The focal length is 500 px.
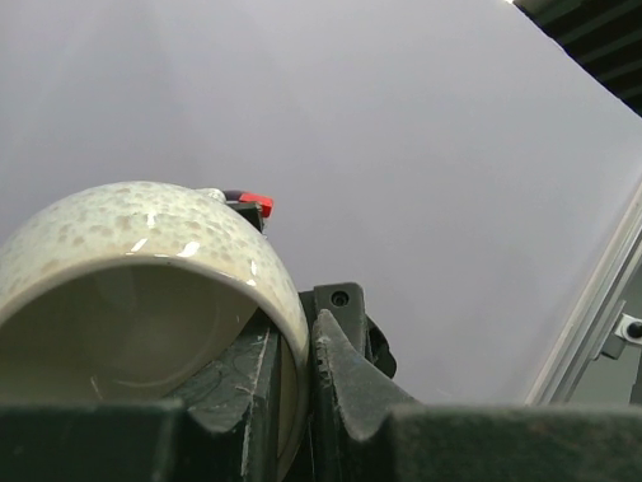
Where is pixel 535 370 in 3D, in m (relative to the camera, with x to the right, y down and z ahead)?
(0.331, 0.200, 0.769)

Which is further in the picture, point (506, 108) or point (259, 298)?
point (506, 108)

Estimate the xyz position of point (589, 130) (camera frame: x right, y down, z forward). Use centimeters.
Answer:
(40.4, -16.6, 76.5)

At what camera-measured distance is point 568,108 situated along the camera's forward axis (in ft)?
2.465

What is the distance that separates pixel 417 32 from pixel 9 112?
525 millimetres

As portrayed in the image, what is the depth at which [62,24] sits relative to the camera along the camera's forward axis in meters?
0.583

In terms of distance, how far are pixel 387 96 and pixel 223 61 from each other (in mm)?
218

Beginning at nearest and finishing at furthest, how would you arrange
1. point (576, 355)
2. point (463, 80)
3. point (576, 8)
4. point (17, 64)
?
point (17, 64)
point (463, 80)
point (576, 355)
point (576, 8)

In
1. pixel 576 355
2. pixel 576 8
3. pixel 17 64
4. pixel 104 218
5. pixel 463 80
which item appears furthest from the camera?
pixel 576 8

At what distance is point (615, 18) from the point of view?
2399mm

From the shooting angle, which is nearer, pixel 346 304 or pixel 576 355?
pixel 346 304

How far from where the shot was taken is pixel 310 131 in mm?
652

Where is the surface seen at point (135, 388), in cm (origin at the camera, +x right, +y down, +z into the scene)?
(-6.0, 4.8, 15.7)

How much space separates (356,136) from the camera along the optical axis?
0.667 m

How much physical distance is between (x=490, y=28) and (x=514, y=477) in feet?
2.548

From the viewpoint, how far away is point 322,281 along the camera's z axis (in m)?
0.670

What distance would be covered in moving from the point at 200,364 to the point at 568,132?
748 millimetres

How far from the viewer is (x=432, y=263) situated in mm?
709

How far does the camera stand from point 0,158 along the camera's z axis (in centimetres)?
58.0

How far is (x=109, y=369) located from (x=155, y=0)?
0.575m

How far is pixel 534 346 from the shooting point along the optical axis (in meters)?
0.765

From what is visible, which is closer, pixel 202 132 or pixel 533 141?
pixel 202 132

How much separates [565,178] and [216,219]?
29.57 inches
